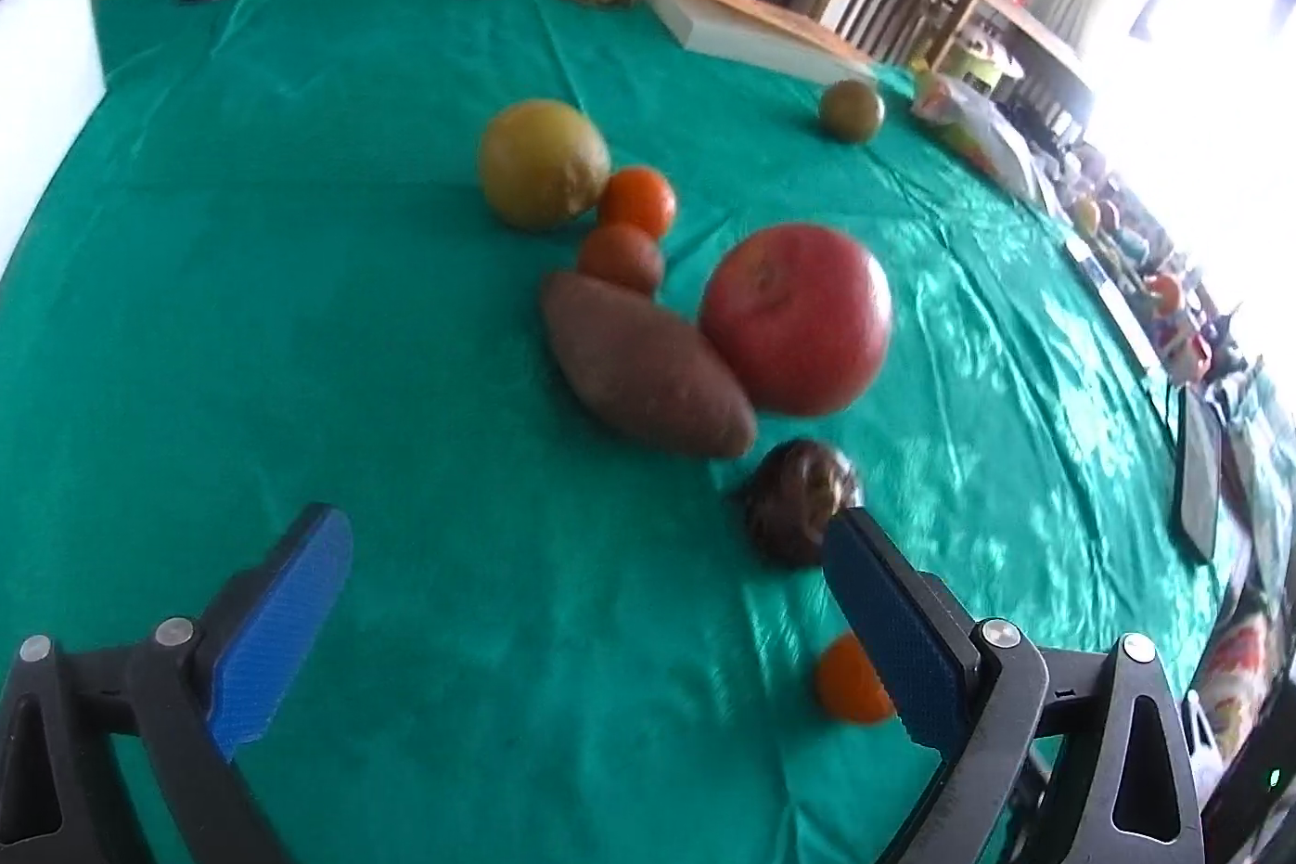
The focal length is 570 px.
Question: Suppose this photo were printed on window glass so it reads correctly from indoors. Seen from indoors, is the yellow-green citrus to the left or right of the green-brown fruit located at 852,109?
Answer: Left.

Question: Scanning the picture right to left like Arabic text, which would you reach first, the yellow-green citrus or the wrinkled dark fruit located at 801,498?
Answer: The wrinkled dark fruit.

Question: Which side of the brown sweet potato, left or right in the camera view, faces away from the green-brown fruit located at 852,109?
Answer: Left.

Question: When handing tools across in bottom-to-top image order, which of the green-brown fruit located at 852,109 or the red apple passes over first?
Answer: The red apple.

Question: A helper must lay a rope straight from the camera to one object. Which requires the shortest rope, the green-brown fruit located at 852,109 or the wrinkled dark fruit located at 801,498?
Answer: The wrinkled dark fruit.

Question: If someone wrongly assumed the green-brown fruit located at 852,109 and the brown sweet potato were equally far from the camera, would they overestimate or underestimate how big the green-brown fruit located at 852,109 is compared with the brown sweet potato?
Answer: Underestimate.

